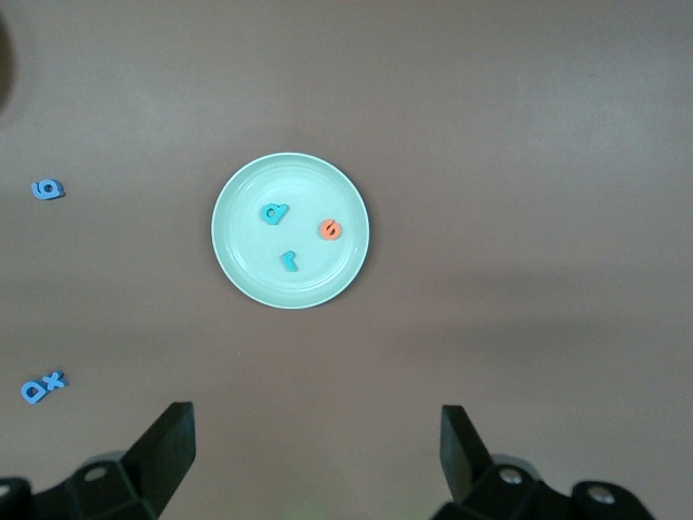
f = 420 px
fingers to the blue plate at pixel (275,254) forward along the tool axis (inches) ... 15.5
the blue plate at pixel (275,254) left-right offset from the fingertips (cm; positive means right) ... -8.3
